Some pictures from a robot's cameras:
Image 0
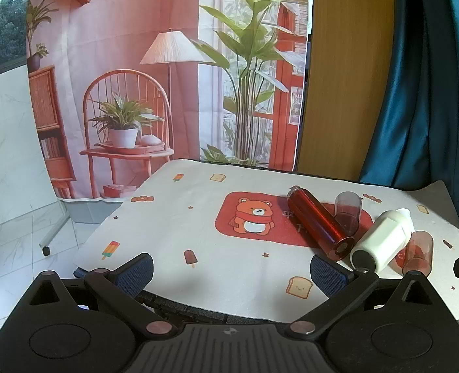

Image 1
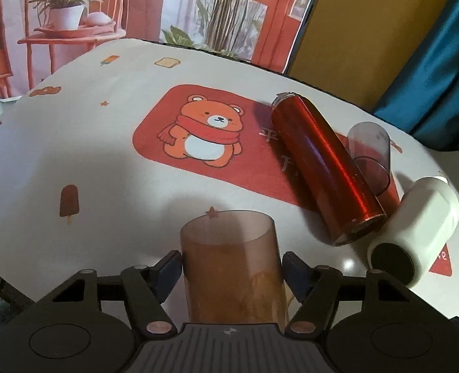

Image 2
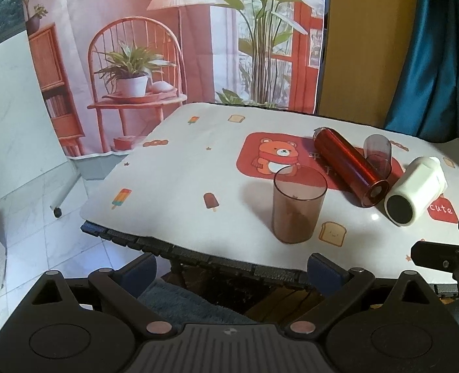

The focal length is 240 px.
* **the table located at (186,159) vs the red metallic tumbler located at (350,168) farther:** The table.
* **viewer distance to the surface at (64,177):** 49.3 in.
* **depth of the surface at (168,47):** 28.9 in.
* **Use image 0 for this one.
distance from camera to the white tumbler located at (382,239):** 14.1 in.
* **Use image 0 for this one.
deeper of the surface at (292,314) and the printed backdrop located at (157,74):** The printed backdrop located at (157,74).
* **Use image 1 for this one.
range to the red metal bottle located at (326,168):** 8.8 in.
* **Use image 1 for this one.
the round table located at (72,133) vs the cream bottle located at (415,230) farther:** The round table.
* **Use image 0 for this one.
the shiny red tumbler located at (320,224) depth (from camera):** 17.2 in.
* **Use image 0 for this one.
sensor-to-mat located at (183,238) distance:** 18.2 in.
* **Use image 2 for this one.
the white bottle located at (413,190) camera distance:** 11.8 in.
